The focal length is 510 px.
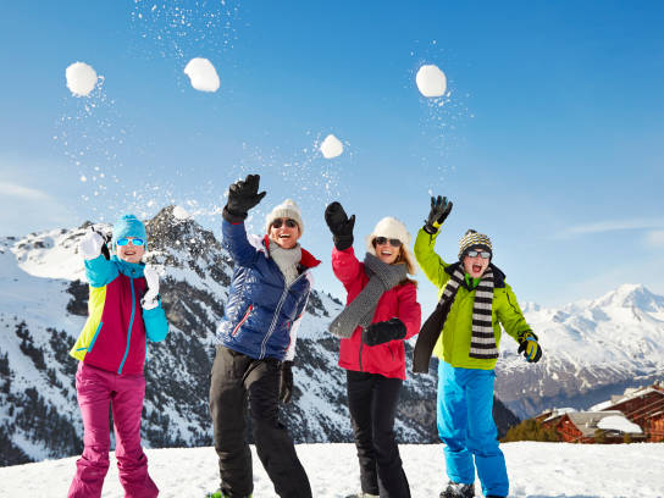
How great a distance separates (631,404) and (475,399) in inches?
2130

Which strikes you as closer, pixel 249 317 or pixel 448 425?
pixel 249 317

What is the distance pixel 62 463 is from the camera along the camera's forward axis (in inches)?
260

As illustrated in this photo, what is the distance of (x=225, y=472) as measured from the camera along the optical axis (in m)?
3.59

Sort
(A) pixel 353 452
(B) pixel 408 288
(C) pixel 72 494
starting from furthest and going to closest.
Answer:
(A) pixel 353 452 > (B) pixel 408 288 > (C) pixel 72 494

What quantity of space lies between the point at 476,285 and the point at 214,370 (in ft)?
7.87

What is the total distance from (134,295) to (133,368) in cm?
53

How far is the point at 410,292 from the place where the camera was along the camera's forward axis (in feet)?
13.6

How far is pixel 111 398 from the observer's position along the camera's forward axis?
11.9 feet

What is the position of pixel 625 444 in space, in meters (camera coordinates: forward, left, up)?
(8.02, -4.60, -3.08)

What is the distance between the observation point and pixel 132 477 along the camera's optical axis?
364 centimetres

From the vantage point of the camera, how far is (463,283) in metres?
4.58

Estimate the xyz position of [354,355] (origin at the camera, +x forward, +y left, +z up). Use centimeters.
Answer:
(393, -18, -83)

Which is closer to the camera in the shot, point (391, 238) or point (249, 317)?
point (249, 317)

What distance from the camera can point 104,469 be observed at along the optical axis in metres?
3.50

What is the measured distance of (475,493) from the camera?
4.57 m

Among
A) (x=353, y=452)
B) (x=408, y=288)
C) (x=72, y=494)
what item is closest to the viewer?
(x=72, y=494)

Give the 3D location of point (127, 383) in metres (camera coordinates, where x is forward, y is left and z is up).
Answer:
(3.65, 1.48, -0.98)

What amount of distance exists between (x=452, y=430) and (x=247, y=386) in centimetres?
188

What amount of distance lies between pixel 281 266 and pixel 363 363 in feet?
3.20

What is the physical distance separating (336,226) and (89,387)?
2.10 metres

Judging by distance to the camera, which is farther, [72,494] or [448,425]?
[448,425]

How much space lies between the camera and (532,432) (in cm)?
3646
